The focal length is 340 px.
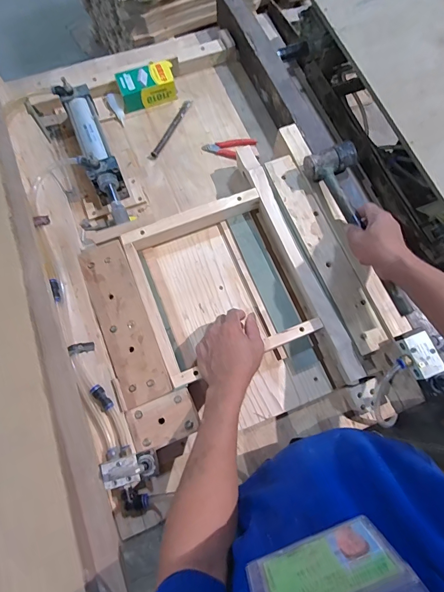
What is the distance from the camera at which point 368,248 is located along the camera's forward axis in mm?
514

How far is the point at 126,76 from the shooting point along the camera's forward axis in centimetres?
74.2

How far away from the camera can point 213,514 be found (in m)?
0.378

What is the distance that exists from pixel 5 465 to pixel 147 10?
1191 millimetres

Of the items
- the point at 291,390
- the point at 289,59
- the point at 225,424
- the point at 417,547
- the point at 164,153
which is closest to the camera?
the point at 417,547

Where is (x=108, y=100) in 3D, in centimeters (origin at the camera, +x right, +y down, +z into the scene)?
(-25.3, -43.7, 76.7)

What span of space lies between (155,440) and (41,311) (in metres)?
0.251

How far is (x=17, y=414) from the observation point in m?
0.436

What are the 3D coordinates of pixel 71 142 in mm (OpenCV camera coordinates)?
(-328, -334, 748)

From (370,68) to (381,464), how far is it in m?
0.686

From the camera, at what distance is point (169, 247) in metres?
0.675

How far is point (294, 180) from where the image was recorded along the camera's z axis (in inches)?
25.86

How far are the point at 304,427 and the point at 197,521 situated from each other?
0.292 metres

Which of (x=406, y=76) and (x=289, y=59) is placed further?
(x=289, y=59)

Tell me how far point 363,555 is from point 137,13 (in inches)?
51.79

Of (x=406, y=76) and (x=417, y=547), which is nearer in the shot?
(x=417, y=547)

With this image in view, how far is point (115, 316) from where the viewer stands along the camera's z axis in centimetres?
58.1

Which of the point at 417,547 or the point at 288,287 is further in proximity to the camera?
the point at 288,287

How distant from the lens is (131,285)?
0.598 metres

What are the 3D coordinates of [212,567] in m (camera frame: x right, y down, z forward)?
(-0.009, 0.268, 0.340)

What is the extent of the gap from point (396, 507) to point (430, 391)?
0.980ft

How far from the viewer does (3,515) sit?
40.8 cm

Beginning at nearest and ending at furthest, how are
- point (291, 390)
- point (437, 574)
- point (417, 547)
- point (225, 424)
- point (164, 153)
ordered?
point (437, 574) → point (417, 547) → point (225, 424) → point (291, 390) → point (164, 153)
